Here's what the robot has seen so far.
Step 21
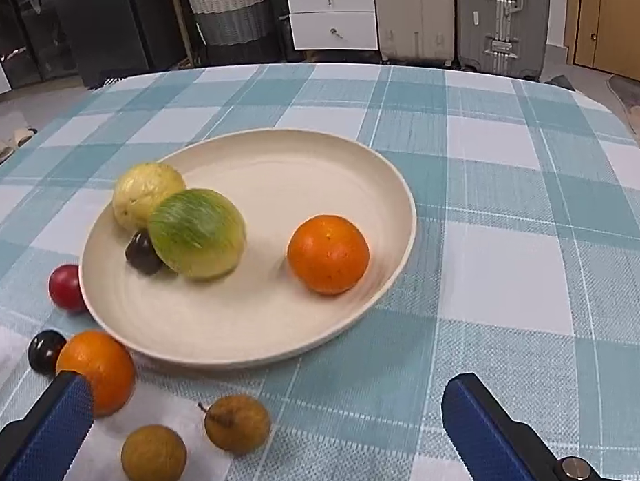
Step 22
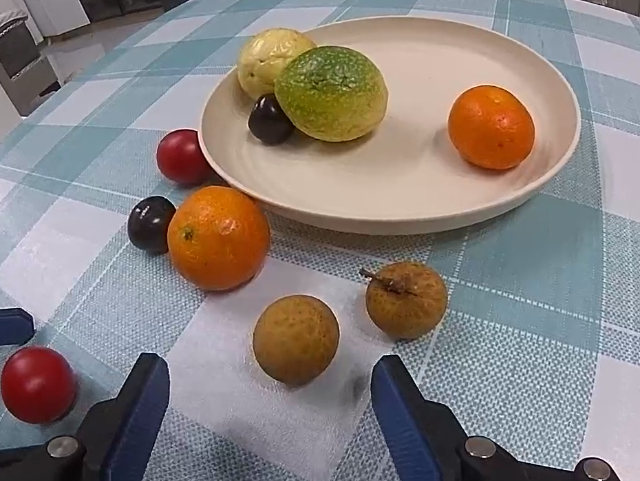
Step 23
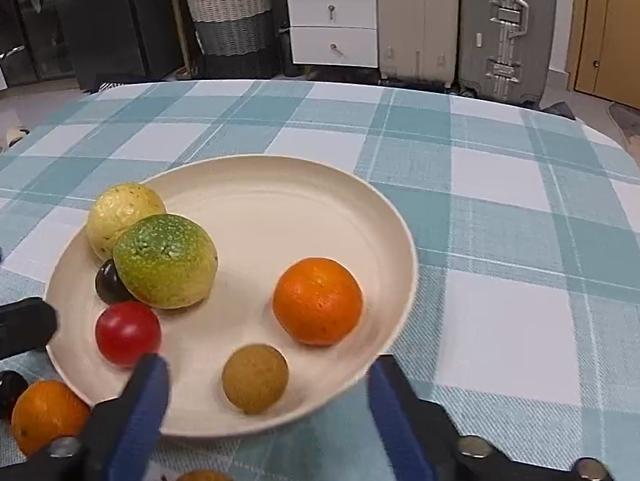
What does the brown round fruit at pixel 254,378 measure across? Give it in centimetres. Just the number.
2.9
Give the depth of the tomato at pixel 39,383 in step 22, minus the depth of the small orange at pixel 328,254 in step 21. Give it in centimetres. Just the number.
-6.5
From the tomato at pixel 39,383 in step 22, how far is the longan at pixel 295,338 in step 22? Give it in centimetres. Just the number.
9.6
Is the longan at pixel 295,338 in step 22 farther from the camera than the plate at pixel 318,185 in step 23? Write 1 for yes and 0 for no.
0
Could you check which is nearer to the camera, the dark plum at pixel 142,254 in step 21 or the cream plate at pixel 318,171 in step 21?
dark plum
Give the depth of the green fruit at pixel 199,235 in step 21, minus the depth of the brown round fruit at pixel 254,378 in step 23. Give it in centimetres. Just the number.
5.3
